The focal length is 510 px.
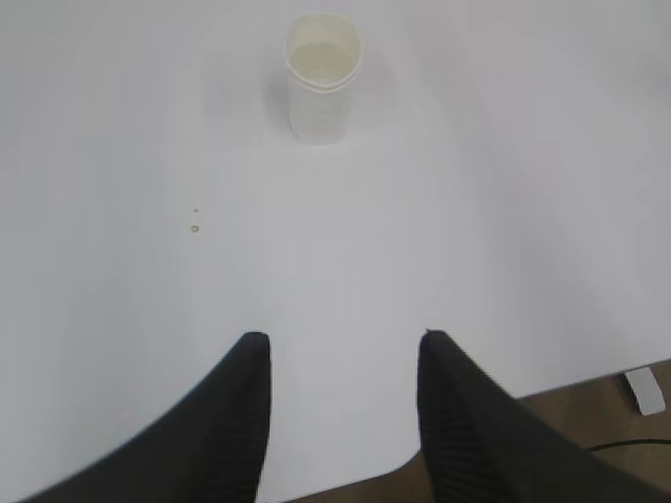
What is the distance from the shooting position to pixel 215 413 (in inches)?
3.27

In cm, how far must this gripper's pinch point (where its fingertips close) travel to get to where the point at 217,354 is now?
28.3

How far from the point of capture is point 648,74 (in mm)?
547

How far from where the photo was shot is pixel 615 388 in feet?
3.642

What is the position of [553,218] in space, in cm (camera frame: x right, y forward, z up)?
(19.1, 45.6, 1.4)

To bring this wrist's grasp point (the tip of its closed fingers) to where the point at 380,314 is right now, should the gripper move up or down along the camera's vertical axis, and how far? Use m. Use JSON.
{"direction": "down", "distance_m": 0.031}

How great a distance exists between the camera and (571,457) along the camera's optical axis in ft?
0.230

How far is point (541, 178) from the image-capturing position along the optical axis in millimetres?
475

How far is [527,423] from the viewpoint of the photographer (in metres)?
0.080

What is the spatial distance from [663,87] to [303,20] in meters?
0.384

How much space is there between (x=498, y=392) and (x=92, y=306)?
1.216 feet

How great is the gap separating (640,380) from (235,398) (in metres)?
1.245

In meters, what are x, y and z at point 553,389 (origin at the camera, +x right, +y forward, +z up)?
(0.162, 0.389, -0.116)

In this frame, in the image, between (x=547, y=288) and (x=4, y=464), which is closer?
(x=4, y=464)

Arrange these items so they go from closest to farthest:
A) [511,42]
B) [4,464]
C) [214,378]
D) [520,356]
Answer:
[214,378] < [4,464] < [520,356] < [511,42]

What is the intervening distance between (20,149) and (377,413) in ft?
1.230

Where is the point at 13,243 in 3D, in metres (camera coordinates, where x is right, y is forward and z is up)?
(-0.256, 0.412, -0.007)

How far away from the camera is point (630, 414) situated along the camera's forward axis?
108.5cm

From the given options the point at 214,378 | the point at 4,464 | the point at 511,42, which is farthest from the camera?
the point at 511,42

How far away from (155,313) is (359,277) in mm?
160

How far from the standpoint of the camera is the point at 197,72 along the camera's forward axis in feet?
1.662

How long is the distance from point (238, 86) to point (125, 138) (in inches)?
4.60

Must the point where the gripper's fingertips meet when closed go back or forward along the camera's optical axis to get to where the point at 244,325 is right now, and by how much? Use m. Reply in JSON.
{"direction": "forward", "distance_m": 0.273}

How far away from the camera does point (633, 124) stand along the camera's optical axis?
513mm

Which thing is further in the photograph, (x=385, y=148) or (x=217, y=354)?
(x=385, y=148)

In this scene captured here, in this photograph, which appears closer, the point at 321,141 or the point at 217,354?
the point at 217,354

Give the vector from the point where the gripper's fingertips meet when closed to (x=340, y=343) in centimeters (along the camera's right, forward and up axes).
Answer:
(0.1, 27.2, -5.1)
